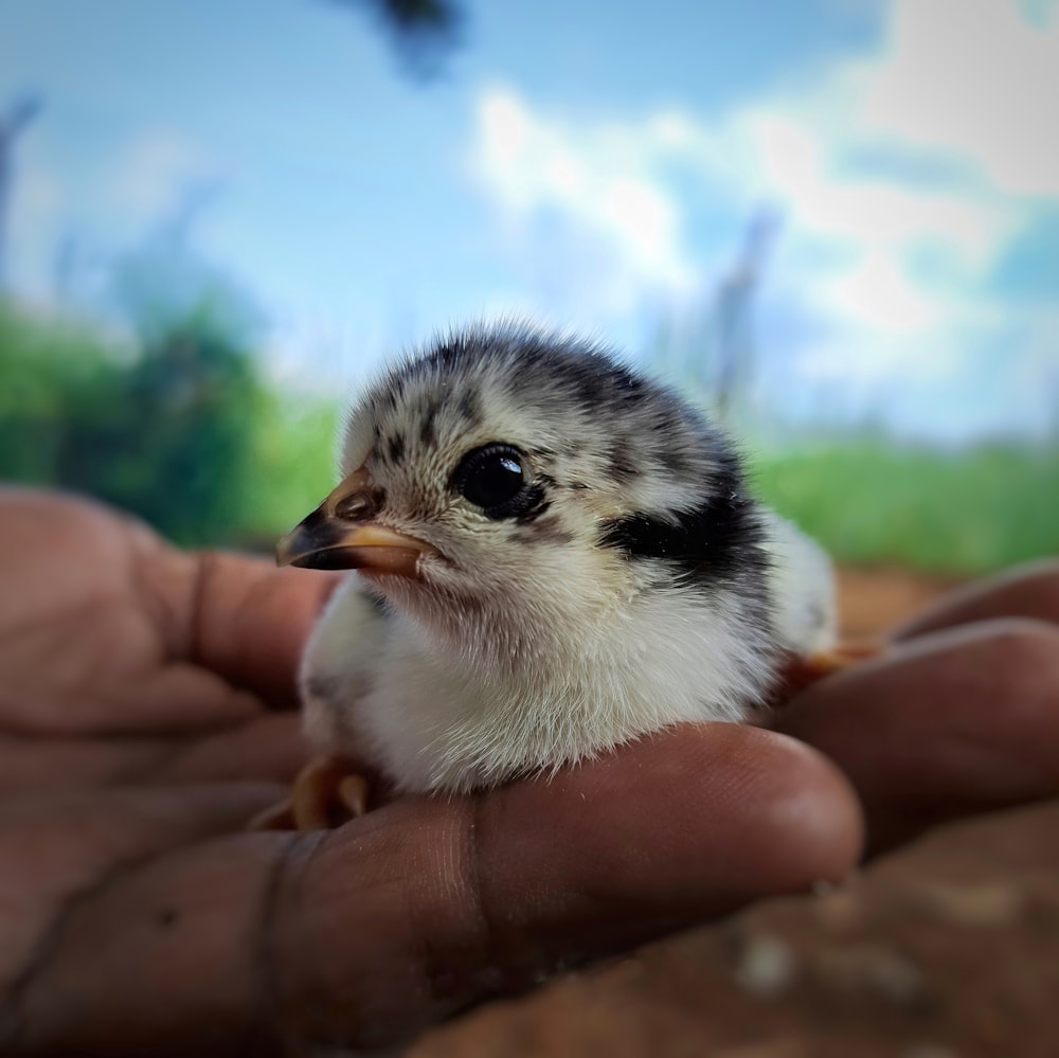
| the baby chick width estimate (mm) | 40 |
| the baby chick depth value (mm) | 120 |
